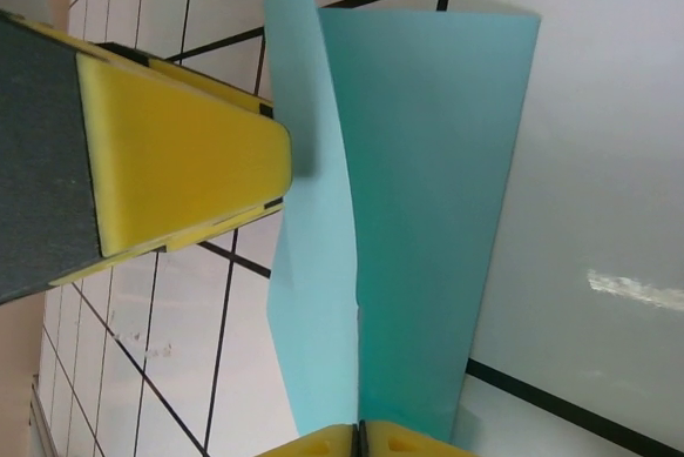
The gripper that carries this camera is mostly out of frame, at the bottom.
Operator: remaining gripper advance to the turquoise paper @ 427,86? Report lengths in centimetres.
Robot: 7.0 cm
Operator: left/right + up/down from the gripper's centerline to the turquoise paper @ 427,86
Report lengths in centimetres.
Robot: right: 1.9 cm and up: 6.2 cm
